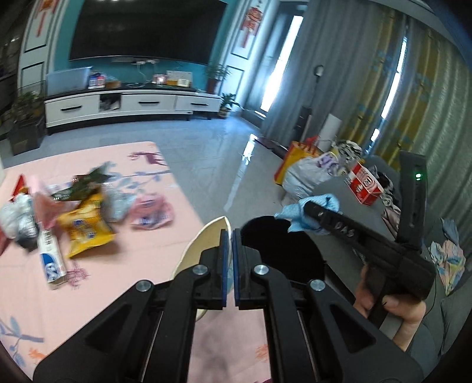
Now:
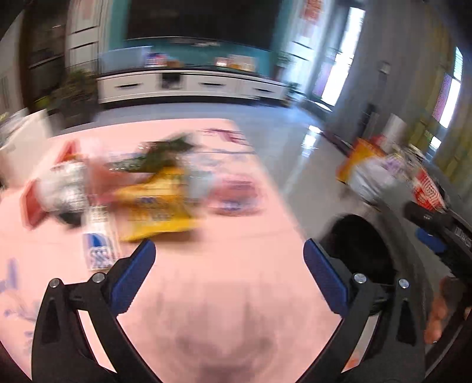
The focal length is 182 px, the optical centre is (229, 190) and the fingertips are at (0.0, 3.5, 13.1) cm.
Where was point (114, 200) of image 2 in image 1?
[56, 225]
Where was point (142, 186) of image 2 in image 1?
[74, 212]
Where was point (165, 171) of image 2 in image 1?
[90, 198]
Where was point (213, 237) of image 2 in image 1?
[132, 249]
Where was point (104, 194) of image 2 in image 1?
[48, 221]
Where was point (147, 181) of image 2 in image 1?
[77, 207]
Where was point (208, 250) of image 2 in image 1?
[128, 259]
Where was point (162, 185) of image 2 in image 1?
[88, 210]
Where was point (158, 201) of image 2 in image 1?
[87, 222]
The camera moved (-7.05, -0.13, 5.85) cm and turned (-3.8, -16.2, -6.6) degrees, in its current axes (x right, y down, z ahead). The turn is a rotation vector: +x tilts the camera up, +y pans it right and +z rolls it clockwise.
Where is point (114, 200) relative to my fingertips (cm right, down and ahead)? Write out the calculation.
Same point in image 1: (56, 225)
Lens distortion: too large to triangulate
Depth by eye ≈ 21.3 cm
Right of the camera ≈ -15.6 cm
Down from the camera ≈ 1.4 cm
From the fingertips = (right, down, depth) - fingertips = (-15.6, 1.4, 21.3) - (0.0, 3.5, 13.1) = (-15.6, -2.1, 8.2) cm
Would closing now pinch that exact spot? no
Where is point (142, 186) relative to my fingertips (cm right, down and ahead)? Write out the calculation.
Same point in image 1: (74, 212)
Lens distortion: too large to triangulate
Depth by eye ≈ 21.7 cm
Right of the camera ≈ -11.3 cm
Down from the camera ≈ -0.5 cm
From the fingertips = (right, down, depth) - fingertips = (-11.3, -0.5, 21.7) - (0.0, 3.5, 13.1) = (-11.3, -4.0, 8.6) cm
Would closing now pinch that exact spot? no
